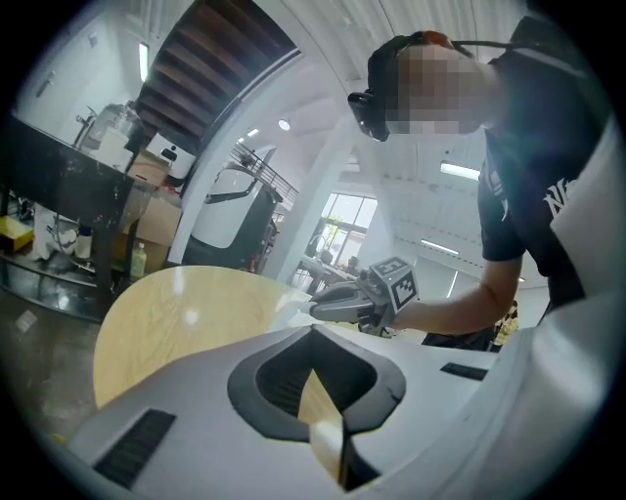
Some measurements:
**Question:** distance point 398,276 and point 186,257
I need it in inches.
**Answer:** 57.2 in

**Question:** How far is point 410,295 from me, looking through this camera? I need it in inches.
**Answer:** 8.8 in

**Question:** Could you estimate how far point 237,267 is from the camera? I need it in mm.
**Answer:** 1362 mm

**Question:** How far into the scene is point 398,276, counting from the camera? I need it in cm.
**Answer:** 21.3 cm

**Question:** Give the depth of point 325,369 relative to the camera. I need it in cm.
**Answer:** 8.3 cm

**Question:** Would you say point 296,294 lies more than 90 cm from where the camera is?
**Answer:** no

